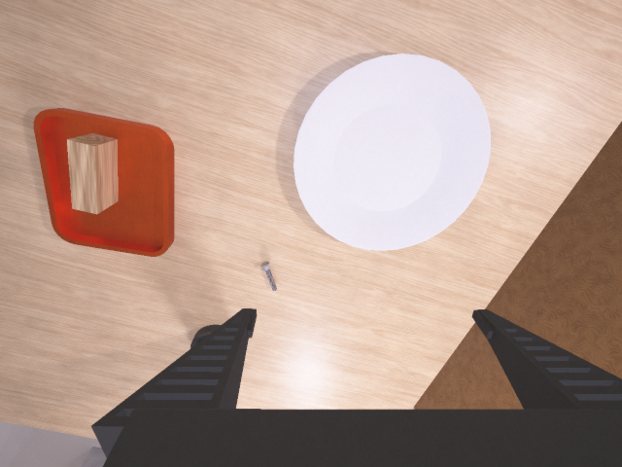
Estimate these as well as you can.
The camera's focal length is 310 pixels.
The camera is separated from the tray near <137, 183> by 423 millimetres.
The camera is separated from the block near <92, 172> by 369 millimetres.
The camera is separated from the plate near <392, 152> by 403 millimetres.
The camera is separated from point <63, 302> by 515 millimetres.
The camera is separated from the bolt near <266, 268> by 468 millimetres.
